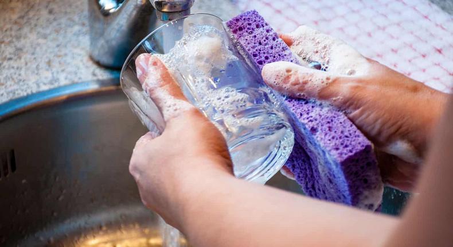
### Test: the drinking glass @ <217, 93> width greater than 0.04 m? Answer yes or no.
yes

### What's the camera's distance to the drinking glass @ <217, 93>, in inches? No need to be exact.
~19 in

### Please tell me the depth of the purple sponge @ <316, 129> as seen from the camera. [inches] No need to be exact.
~19 in

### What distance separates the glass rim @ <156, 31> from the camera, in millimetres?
~504 mm

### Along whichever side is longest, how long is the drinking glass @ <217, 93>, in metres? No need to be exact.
~0.12 m

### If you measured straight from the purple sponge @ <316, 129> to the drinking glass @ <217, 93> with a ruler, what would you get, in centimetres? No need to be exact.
~7 cm

